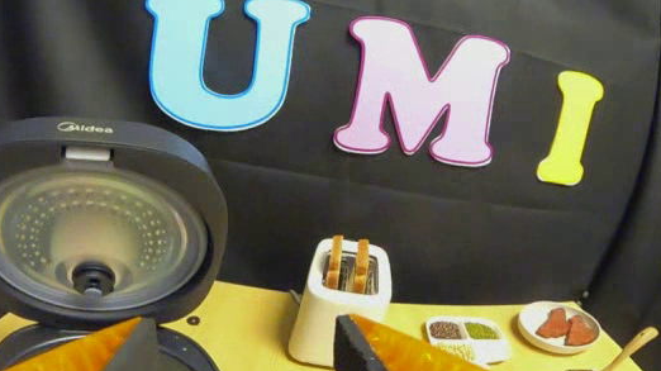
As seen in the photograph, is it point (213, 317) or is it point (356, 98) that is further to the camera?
point (356, 98)

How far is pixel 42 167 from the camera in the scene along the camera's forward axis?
221 mm

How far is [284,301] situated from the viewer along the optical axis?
0.771m

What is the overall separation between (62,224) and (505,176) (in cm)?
84.3

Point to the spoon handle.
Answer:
(626, 351)

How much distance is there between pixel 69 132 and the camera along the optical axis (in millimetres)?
213

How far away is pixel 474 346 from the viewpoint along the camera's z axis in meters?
0.658

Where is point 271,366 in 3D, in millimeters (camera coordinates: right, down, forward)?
(-76, 321, 568)

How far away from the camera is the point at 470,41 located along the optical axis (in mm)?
782

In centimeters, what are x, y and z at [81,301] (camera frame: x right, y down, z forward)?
(-22.8, 13.5, 31.9)

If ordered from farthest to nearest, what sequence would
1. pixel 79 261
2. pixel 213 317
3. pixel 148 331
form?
pixel 213 317 > pixel 79 261 > pixel 148 331

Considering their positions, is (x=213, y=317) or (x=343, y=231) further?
(x=343, y=231)

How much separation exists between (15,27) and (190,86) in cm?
45.1

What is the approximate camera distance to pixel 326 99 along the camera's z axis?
780 millimetres

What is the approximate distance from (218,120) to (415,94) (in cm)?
40.4

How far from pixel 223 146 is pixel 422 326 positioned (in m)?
0.563

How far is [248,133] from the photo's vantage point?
776 mm

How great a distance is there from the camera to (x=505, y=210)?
0.872 meters
